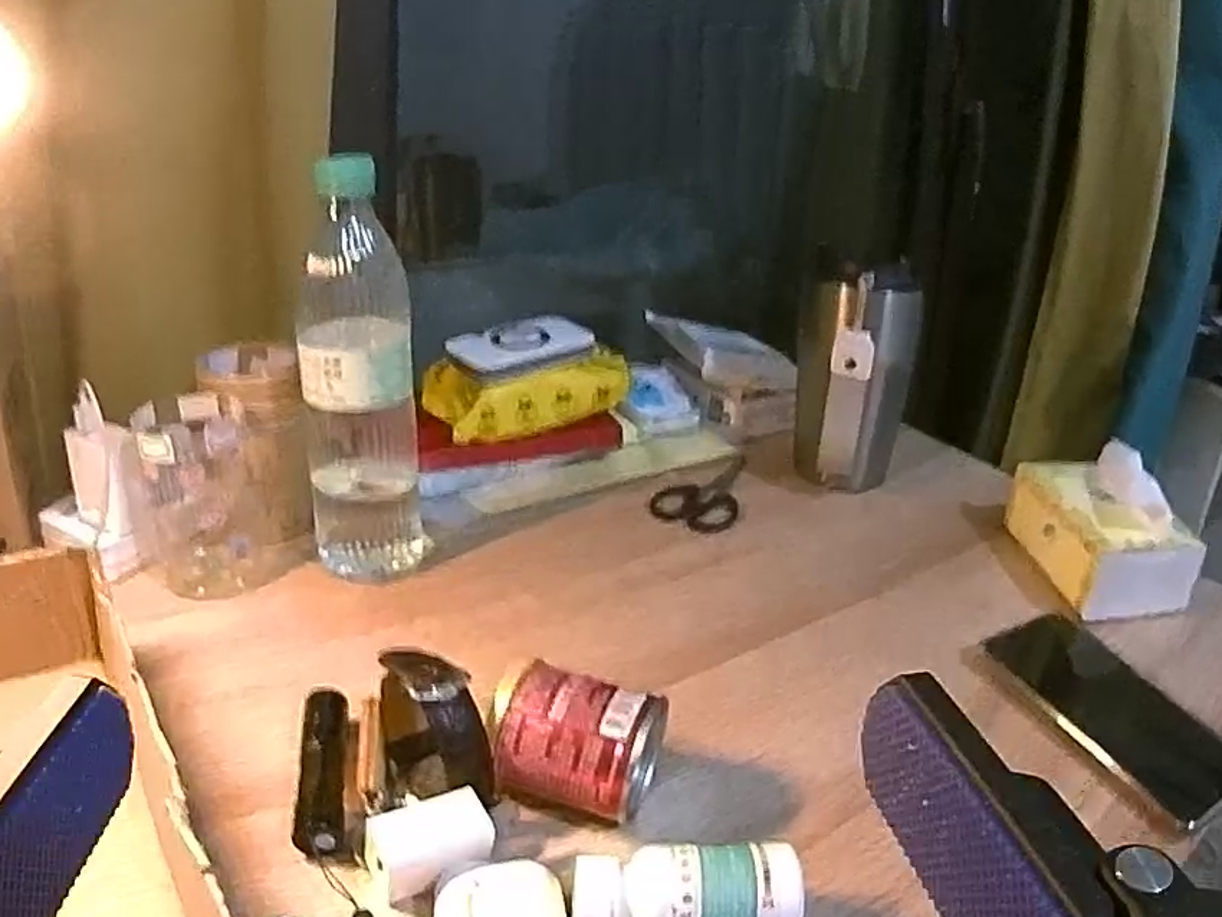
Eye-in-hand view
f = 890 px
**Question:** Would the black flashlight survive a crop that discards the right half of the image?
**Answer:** yes

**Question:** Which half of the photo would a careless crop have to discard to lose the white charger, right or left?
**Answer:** left

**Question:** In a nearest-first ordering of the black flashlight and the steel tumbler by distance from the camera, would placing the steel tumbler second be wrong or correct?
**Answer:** correct

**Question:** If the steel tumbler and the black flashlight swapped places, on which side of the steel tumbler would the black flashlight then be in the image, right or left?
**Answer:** right

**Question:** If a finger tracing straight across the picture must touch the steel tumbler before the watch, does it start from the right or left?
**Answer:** right

